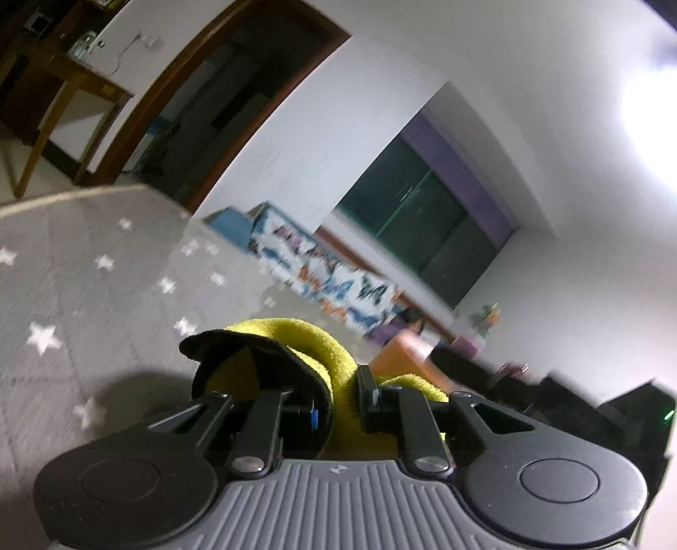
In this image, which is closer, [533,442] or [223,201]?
[533,442]

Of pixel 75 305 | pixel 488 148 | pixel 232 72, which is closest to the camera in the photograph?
pixel 75 305

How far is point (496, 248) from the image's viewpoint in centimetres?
343.4

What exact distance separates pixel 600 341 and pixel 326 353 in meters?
2.729

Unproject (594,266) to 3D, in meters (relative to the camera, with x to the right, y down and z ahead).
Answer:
(2.377, -0.310, 2.203)

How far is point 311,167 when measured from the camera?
2.019 metres

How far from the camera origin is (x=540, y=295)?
2.620 meters

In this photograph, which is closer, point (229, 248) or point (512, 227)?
point (229, 248)

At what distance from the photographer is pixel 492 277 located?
3307mm

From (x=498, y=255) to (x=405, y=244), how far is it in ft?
4.107

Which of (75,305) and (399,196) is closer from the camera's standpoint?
(75,305)

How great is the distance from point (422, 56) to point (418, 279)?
2.167 metres

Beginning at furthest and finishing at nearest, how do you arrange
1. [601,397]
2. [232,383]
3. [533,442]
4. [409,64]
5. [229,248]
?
[409,64]
[601,397]
[229,248]
[232,383]
[533,442]

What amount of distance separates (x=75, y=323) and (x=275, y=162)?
2036 mm

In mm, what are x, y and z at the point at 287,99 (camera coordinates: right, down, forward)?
(-351, -1351, 1796)

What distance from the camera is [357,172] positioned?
2114 mm

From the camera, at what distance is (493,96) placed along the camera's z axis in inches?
81.18

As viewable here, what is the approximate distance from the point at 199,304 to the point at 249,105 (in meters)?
3.934

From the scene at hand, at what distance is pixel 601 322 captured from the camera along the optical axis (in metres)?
1.921

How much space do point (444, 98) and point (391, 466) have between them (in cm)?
299.7

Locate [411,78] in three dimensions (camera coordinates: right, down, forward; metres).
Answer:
(0.552, -1.684, 1.918)

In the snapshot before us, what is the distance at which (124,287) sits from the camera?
23.2 centimetres

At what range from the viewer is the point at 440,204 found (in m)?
3.077
